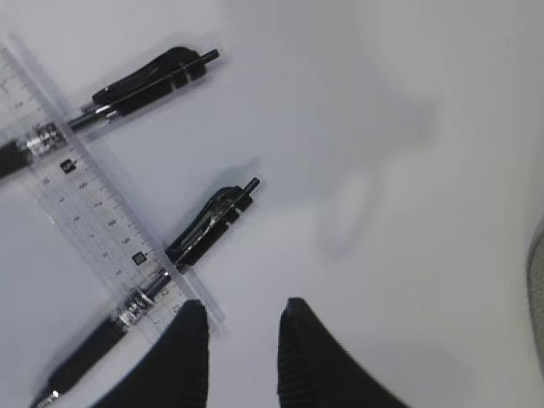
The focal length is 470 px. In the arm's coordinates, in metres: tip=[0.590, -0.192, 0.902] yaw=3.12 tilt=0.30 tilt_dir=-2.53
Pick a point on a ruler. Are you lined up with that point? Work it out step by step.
Ruler: pixel (80, 174)
Going straight down, the gripper lands at: (181, 212)
Offset right in the image ≈ -0.042 m
Offset up in the image ≈ 0.021 m
Image right, in the arm's axes = (cos(yaw), sin(yaw)) = (cos(3.12), sin(3.12)) = (-1.000, 0.022)
Image up, in the arm's axes = (-sin(yaw), cos(yaw)) = (-0.022, -1.000)
Move = offset right · image right + offset up · image up = -0.042 · (-1.000, 0.022) + 0.021 · (-0.022, -1.000) = (0.042, -0.022) m
Goal = tip + move = (0.590, -0.192) + (0.042, -0.022) = (0.632, -0.214) m
Distance to move = √(0.042² + (-0.022)²) = 0.047 m
Lined up (within 0.02 m)? 0.047 ≥ 0.02, so no
